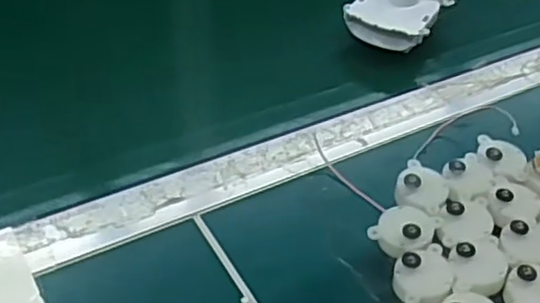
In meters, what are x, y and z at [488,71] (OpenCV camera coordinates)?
(0.180, -0.066, 0.548)

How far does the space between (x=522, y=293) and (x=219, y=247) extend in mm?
174

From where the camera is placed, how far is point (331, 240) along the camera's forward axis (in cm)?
41.0

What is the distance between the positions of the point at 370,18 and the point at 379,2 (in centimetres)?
3.0

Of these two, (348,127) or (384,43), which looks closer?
(348,127)

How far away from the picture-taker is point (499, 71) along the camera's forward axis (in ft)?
1.79

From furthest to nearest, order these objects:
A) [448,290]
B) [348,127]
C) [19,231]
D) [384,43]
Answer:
[384,43] → [348,127] → [19,231] → [448,290]

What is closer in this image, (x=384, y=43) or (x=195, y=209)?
(x=195, y=209)

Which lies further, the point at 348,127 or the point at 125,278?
the point at 348,127

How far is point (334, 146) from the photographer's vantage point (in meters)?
0.47

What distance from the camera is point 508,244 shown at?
378 mm

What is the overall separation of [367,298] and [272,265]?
0.194 feet

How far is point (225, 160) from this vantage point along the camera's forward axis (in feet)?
1.50

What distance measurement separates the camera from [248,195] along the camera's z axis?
0.44m

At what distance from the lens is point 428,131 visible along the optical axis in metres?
0.48

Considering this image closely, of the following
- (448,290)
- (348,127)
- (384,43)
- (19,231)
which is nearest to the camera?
(448,290)

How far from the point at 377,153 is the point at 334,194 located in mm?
57

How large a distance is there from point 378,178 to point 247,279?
0.13m

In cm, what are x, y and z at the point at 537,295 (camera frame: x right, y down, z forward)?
(14.4, 7.8, 35.3)

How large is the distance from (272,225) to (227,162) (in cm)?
6.1

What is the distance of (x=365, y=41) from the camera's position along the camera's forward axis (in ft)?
1.82

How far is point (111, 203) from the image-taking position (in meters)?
0.43

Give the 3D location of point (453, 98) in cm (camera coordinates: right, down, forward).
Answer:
(14.2, -4.1, 51.6)
